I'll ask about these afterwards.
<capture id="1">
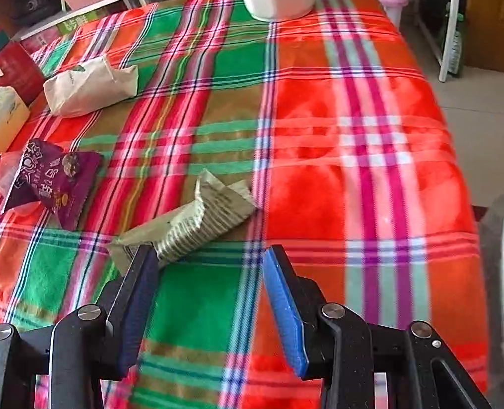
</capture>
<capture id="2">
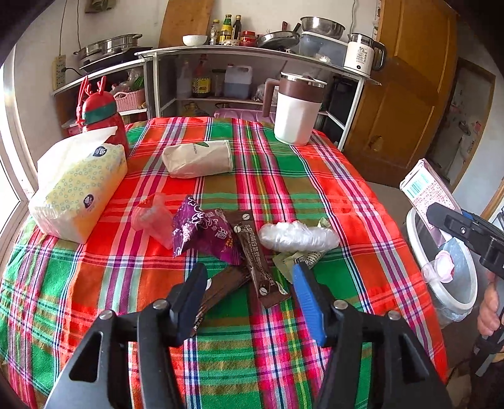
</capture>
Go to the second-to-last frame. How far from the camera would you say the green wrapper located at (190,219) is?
0.152 m

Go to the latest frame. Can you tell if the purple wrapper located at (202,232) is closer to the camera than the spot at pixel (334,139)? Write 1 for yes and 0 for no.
1

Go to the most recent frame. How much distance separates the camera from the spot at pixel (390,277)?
0.171 m

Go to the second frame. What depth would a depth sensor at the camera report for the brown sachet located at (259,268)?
0.158 m

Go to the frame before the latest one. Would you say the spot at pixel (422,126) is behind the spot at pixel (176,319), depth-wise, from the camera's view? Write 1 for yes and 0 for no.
1

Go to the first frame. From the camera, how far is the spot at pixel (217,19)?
0.291 m

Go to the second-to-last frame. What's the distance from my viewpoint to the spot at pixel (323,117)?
0.188 m

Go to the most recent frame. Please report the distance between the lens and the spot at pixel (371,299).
0.152 m

